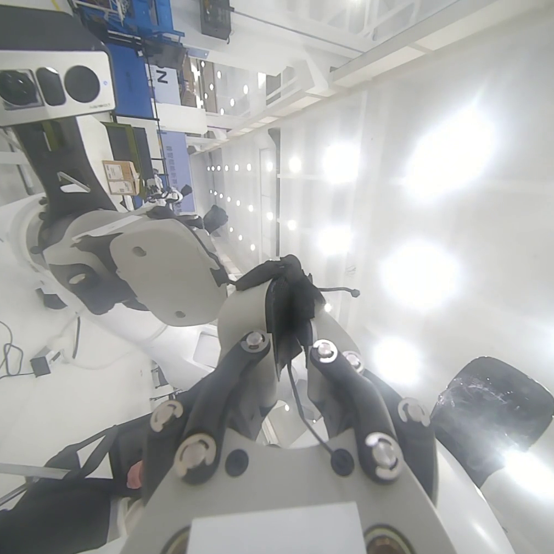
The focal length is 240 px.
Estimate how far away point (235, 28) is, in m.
4.511
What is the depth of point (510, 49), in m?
2.726
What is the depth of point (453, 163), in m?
3.299
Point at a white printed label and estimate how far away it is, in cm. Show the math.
Pixel: (318, 542)
Opposite edges: (189, 541), (363, 541)
Apparent size = 363 − 189 = 174 px
True size ≈ 3.5 cm
Depth = focal length × true size / apparent size = 240 × 3.5 / 174 = 4.8 cm
